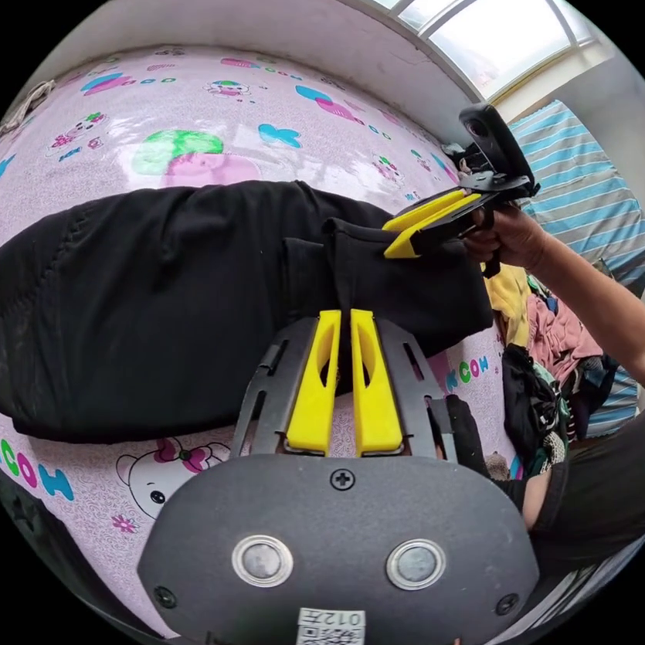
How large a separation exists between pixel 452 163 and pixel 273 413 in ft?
5.890

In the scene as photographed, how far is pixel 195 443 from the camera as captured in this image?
0.173m

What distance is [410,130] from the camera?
0.881m

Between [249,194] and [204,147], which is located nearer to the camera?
[249,194]

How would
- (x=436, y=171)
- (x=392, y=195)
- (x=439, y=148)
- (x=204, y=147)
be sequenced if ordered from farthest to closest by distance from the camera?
(x=439, y=148)
(x=436, y=171)
(x=392, y=195)
(x=204, y=147)

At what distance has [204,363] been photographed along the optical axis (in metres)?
0.166

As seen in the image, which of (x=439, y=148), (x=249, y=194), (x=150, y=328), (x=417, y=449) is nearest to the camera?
(x=417, y=449)

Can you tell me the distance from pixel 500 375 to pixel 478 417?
0.702 ft

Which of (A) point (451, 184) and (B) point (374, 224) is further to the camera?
(A) point (451, 184)

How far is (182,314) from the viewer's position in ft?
0.541

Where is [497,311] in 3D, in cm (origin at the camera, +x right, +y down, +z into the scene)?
(57.5, -3.1, 57.2)

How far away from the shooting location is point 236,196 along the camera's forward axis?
0.199 metres

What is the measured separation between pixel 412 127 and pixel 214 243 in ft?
5.168

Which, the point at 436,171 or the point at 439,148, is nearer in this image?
the point at 436,171

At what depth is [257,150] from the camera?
1.041ft

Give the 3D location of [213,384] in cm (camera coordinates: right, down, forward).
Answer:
(-9.2, 5.2, 16.6)

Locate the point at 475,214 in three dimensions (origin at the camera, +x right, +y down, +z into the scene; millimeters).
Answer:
(139, -98, 152)

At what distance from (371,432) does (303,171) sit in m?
0.430

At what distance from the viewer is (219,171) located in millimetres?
269

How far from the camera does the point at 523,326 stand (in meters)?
0.556

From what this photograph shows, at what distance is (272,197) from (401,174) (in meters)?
0.543

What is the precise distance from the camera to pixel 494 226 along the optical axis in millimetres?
161

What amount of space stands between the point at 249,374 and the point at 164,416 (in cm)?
8.3
